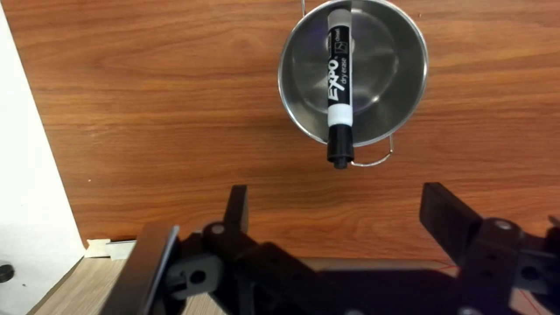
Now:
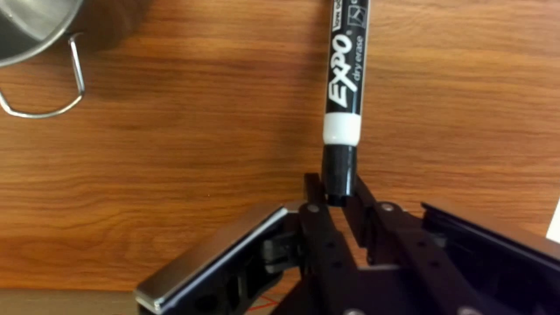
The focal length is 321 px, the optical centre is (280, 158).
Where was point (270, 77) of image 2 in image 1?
[463, 120]
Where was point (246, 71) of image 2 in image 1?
[447, 118]
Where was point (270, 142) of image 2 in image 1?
[459, 160]
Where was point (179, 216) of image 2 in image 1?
[391, 210]
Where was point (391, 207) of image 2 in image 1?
on the gripper
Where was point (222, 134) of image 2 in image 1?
[426, 157]
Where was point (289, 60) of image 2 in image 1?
[478, 108]
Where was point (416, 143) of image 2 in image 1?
out of view
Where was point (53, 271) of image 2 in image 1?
[306, 246]
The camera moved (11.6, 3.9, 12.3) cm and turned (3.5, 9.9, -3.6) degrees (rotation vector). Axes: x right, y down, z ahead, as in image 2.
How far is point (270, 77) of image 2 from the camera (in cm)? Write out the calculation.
In image 1: (463, 120)
Lens distortion: small
With the camera's turn undone = (463, 120) rotated by (-3.5, -9.9, 3.6) degrees = (396, 151)
Shift in x = 396 - 270 = 126 px
Pixels from centre = 396 - 280 = 116 px
Depth = (focal length × move right - pixels from centre × move ahead) / shift = (321 × 11.6 - 116 × 12.3) / 126 = (3723.6 - 1426.8) / 126 = 2296.8 / 126 = 18.2 cm
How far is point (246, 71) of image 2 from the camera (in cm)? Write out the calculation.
In image 1: (447, 118)
Lens distortion: small
With the camera's turn undone = (447, 118) rotated by (-3.5, -9.9, 3.6) degrees = (383, 148)
Shift in x = 383 - 246 = 137 px
Pixels from centre = 383 - 280 = 103 px
Depth = (focal length × move right - pixels from centre × move ahead) / shift = (321 × 11.6 - 103 × 12.3) / 137 = (3723.6 - 1266.9) / 137 = 2456.7 / 137 = 17.9 cm
